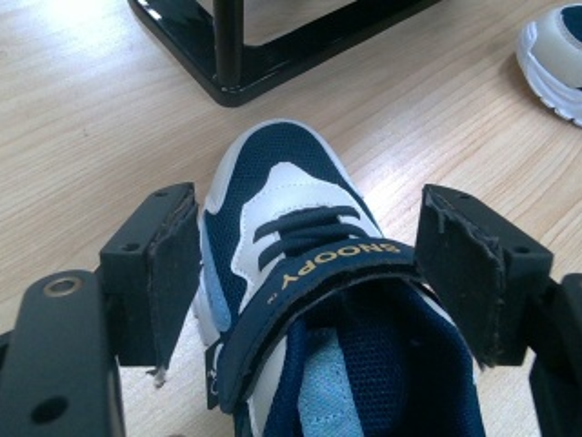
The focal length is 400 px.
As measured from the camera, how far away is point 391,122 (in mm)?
271

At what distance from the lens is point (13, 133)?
230 millimetres

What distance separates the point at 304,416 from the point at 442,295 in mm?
69

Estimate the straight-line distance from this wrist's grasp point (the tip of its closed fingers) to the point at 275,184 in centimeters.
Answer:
7.3

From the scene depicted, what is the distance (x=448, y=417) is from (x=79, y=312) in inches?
4.36

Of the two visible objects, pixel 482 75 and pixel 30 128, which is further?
pixel 482 75

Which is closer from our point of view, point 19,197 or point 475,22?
point 19,197

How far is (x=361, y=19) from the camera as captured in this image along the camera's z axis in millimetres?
302

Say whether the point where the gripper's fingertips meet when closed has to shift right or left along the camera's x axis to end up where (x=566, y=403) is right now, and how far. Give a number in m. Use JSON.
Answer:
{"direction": "right", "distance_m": 0.042}

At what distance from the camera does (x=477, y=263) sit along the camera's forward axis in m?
0.083

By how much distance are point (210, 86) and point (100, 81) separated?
0.073 metres

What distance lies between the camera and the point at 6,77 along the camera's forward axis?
0.814ft

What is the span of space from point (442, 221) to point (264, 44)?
22.3cm

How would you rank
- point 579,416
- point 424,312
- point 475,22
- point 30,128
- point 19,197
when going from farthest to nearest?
point 475,22, point 30,128, point 19,197, point 424,312, point 579,416

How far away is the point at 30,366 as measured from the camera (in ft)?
0.179

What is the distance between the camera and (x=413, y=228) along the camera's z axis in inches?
9.24

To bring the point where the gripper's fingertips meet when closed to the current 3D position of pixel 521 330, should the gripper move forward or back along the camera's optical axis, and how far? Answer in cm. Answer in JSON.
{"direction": "back", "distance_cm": 2.9}

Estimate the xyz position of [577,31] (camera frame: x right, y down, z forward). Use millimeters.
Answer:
(191, -124, 265)

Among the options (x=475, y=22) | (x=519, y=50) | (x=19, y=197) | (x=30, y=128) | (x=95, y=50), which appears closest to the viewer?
(x=19, y=197)

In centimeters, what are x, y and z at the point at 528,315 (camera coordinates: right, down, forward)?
(4.6, 1.9, 7.6)

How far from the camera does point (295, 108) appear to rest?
0.266 meters

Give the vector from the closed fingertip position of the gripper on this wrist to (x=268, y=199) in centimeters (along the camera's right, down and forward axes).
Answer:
(-1.3, -0.4, 6.5)

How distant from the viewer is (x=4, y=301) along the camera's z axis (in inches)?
7.36

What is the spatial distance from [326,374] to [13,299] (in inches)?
6.15

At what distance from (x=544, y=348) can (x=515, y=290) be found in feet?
0.036

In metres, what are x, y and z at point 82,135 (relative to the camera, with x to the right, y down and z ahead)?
(-0.126, -0.050, 0.235)

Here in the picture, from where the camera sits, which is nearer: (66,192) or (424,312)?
(424,312)
